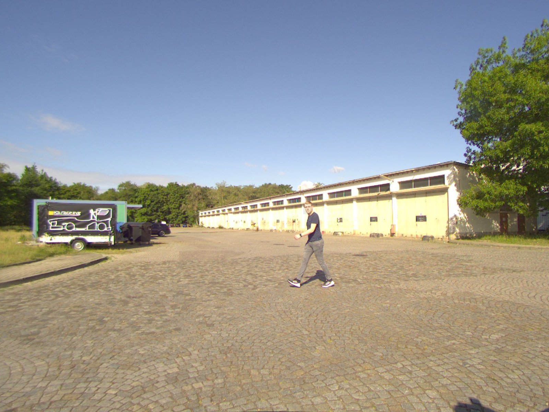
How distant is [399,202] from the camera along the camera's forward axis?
30.3m

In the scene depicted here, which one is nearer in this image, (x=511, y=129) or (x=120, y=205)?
(x=511, y=129)

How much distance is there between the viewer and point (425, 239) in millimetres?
24253

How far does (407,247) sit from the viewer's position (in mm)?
18197

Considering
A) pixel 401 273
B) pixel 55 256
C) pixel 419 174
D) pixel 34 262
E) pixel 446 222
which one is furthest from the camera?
pixel 419 174

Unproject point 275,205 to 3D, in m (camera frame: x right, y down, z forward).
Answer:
(0.14, -0.14, 56.55)

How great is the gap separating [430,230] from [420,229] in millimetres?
1040

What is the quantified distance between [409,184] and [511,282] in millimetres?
25437

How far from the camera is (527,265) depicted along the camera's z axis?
10.5m

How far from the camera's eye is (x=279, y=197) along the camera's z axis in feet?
180

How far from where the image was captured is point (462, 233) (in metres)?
25.5

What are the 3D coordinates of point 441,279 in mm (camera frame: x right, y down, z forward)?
(4051, 1715, 8181)

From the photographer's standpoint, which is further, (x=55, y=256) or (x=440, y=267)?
(x=55, y=256)

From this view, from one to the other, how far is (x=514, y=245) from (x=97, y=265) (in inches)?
821

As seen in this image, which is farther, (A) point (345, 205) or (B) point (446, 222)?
(A) point (345, 205)

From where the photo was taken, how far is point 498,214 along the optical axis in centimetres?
2729

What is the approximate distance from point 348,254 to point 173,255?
7381mm

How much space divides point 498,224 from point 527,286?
77.1 ft

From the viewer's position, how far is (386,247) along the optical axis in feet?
58.2

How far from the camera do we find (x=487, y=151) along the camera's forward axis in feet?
68.7

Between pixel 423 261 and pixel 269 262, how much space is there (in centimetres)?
544

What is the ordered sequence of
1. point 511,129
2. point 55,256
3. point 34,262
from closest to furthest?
point 34,262
point 55,256
point 511,129

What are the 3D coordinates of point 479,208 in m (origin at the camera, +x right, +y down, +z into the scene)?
(13.78, 0.18, 22.70)
